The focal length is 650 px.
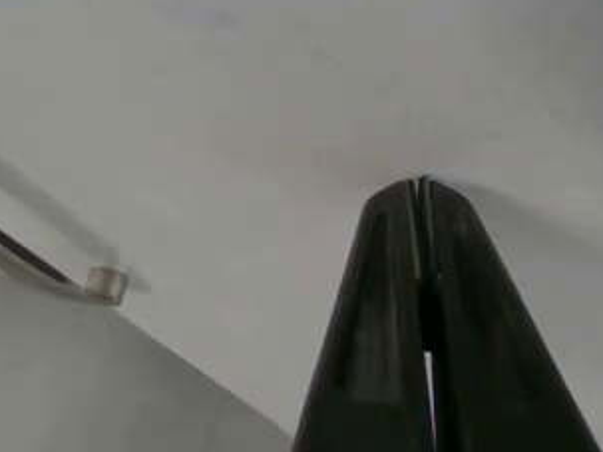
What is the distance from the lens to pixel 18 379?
43.09 inches

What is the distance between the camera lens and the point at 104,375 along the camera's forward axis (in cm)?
106.9

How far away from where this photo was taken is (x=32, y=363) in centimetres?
110.3

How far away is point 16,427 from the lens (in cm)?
105.7
